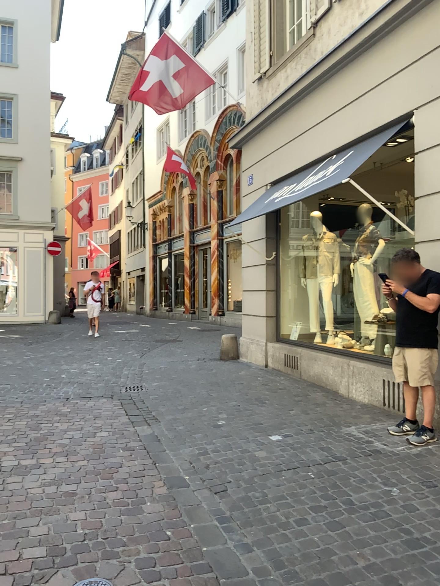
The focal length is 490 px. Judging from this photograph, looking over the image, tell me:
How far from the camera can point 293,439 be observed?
4.06 metres

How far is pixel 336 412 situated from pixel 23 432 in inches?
115

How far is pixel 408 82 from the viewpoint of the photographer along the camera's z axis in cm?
454

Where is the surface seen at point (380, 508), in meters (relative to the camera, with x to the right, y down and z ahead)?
(0.92, 1.25, 2.83)

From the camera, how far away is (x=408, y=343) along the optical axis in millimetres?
3902

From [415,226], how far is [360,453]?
2.06 m

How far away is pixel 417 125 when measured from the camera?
14.4 feet

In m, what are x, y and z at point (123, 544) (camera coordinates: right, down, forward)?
(-0.49, 1.27, 2.47)

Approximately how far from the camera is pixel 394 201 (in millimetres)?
4543

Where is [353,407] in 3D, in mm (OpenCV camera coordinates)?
(1336, 1177, 4988)

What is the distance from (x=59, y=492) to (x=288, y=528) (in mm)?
1431

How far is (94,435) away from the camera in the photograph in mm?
4242

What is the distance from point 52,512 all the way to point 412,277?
308 centimetres

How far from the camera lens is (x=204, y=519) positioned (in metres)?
2.77

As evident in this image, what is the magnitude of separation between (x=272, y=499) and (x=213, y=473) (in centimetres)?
56

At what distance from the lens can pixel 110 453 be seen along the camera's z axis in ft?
12.4

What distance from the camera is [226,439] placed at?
4.12m
